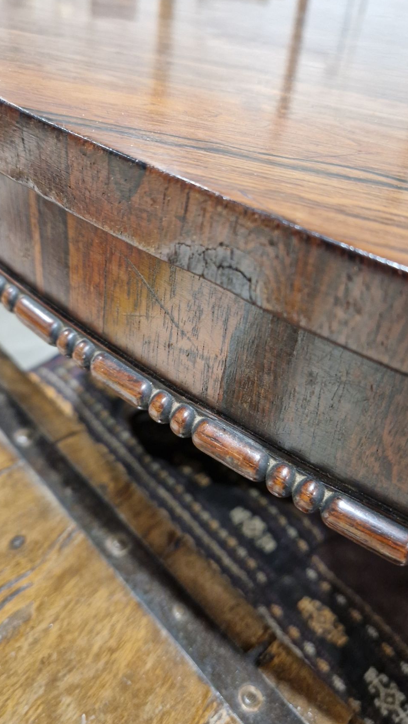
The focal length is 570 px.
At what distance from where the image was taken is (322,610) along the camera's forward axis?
470 millimetres

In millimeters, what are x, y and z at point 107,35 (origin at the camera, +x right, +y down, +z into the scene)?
(-67, -226, 395)

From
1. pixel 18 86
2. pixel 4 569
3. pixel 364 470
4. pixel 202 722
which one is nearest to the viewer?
pixel 364 470

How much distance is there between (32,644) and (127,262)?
329 mm

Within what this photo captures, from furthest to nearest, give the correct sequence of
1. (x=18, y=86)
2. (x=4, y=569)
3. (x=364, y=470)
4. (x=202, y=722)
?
1. (x=4, y=569)
2. (x=202, y=722)
3. (x=18, y=86)
4. (x=364, y=470)

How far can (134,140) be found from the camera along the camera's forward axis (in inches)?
8.7

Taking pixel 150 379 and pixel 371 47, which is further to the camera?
pixel 371 47

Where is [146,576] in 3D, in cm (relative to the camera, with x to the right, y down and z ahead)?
(-5, 18, 47)

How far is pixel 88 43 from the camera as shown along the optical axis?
1.20 feet

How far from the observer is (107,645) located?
43cm

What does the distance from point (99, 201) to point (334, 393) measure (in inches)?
4.6

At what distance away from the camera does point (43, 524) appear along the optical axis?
52 cm

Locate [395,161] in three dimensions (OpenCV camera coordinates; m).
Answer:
(0.08, -0.09, 0.25)

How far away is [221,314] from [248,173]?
5 cm

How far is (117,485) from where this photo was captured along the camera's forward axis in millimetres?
556

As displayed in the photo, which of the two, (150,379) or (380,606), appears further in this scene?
(380,606)

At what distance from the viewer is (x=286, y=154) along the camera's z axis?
0.24 metres

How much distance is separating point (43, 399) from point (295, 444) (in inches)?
19.1

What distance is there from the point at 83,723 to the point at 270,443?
0.28m

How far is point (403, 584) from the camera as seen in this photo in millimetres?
500

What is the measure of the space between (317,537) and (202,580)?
0.12m

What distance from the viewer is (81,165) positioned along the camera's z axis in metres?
0.22
